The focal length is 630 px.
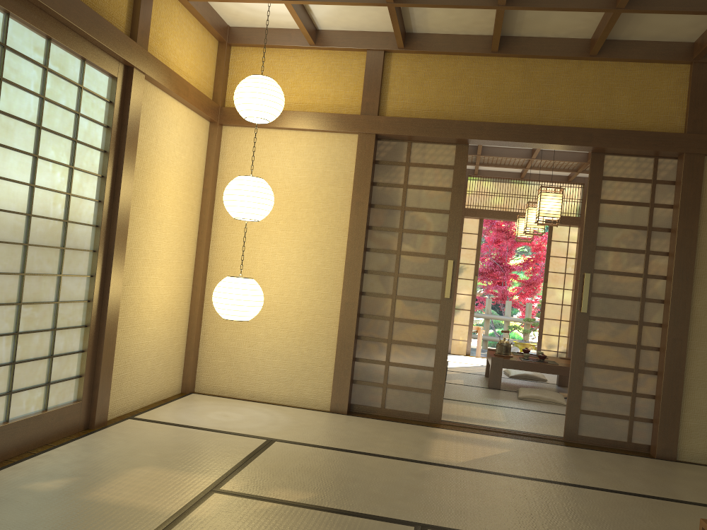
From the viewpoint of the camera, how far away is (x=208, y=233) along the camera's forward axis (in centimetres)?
517

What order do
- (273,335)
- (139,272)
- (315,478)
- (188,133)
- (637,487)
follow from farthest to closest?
1. (273,335)
2. (188,133)
3. (139,272)
4. (637,487)
5. (315,478)

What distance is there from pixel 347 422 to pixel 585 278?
2104 millimetres

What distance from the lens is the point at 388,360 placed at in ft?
16.6

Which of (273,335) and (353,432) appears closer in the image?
(353,432)

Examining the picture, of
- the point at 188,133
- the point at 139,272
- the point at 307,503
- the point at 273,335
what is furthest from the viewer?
the point at 273,335

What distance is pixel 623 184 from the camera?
481 cm

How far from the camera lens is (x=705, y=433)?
4.54m

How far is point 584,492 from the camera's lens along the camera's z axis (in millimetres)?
3531

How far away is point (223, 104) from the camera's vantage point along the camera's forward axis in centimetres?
519

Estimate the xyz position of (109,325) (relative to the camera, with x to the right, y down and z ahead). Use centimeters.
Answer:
(-150, 37, 386)

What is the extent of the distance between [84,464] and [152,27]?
8.99 ft

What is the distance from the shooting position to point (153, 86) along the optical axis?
13.8ft

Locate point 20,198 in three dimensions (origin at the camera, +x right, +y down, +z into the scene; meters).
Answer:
(-1.64, -0.33, 3.08)

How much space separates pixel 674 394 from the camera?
4.54 meters

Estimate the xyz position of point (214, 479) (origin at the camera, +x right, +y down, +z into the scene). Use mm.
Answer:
(-693, 1070, 3123)

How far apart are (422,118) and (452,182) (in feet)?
1.85

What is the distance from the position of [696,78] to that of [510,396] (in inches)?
136

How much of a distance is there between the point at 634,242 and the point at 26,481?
4.27 meters

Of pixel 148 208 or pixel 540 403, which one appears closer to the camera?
pixel 148 208

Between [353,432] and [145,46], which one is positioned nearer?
[145,46]

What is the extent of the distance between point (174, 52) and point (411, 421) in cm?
327

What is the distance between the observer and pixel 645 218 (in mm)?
4781
